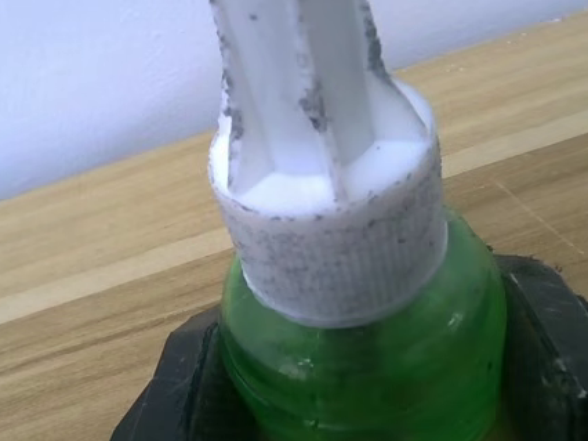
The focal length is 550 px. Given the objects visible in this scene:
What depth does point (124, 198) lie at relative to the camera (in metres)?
0.185

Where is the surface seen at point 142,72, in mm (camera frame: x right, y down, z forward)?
(-57, -56, 212)

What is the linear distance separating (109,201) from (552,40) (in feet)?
0.541

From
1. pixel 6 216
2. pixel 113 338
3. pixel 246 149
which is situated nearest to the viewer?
pixel 246 149

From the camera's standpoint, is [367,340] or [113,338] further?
[113,338]

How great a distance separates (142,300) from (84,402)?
0.091ft

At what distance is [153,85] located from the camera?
0.215 metres

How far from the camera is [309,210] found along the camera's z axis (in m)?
0.056

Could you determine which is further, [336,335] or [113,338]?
[113,338]

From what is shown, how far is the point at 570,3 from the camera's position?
0.643 feet

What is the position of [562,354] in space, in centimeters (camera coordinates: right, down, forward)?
(3.2, 1.6, 6.1)

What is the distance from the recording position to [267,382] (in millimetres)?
68

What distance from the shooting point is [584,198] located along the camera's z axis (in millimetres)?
115

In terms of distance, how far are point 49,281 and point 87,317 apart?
2.4 centimetres

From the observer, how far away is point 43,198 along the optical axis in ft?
0.669

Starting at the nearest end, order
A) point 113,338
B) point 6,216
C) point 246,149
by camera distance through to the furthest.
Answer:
point 246,149, point 113,338, point 6,216

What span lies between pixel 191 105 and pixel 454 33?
0.104 m

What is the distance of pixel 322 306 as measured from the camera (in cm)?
6.1

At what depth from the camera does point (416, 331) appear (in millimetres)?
63

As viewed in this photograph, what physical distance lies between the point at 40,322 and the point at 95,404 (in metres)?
0.033

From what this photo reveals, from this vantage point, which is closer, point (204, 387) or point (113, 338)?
point (204, 387)

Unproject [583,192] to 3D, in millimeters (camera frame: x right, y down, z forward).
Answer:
(64, -6, 117)
